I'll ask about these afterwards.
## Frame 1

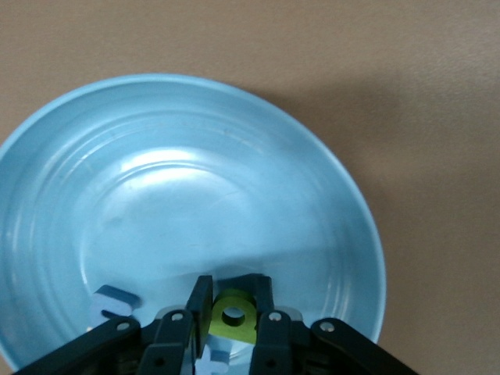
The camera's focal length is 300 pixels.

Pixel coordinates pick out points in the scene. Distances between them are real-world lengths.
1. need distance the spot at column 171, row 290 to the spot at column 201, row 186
That's roughly 6.1 centimetres.
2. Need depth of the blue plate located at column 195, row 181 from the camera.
Close to 15.0 centimetres.
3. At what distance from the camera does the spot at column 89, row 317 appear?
It's about 16.8 centimetres away.
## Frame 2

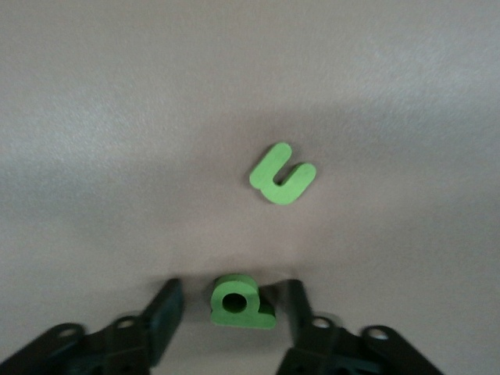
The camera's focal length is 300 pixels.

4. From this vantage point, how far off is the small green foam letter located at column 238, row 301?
Estimated at 15.1 centimetres.
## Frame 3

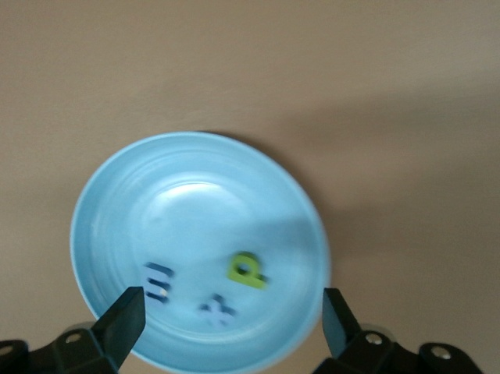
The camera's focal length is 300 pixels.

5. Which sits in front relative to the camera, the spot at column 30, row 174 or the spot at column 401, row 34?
The spot at column 401, row 34, by the look of it.
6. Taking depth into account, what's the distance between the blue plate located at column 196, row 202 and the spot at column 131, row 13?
approx 14.8 centimetres
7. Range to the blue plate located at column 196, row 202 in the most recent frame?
It's roughly 23.7 centimetres from the lens.
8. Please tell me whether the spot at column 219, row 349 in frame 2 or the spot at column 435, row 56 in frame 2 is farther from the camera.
The spot at column 219, row 349 in frame 2 is the farther one.
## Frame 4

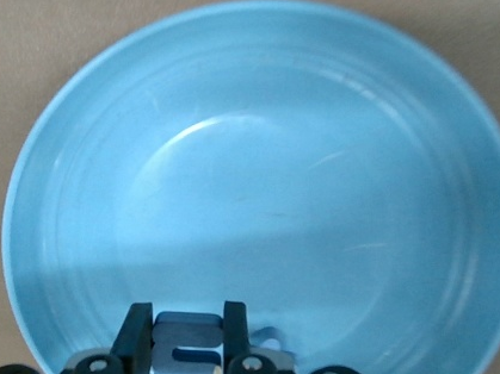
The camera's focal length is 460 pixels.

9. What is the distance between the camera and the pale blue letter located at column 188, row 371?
Roughly 14.3 centimetres from the viewpoint.
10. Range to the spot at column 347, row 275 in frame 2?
Its depth is about 15.0 centimetres.
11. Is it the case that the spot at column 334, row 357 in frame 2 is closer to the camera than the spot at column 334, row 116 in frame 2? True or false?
True
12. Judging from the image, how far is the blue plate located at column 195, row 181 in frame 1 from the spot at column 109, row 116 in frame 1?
Around 4.9 centimetres.
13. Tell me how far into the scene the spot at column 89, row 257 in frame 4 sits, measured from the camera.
19.3 centimetres.
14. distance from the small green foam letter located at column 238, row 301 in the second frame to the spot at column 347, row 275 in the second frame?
About 5.6 centimetres apart.
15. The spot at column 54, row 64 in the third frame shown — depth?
About 23.5 centimetres.
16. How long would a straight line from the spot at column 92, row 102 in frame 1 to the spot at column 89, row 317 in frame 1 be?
They're about 11.7 centimetres apart.
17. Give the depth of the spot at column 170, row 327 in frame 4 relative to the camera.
Around 14.6 centimetres.
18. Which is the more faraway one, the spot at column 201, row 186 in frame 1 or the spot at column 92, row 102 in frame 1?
the spot at column 201, row 186 in frame 1
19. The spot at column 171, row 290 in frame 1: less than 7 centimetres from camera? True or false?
False
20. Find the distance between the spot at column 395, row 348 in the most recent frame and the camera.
Roughly 20.6 centimetres from the viewpoint.
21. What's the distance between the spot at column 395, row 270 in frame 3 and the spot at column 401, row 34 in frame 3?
Straight line: 17.1 centimetres.
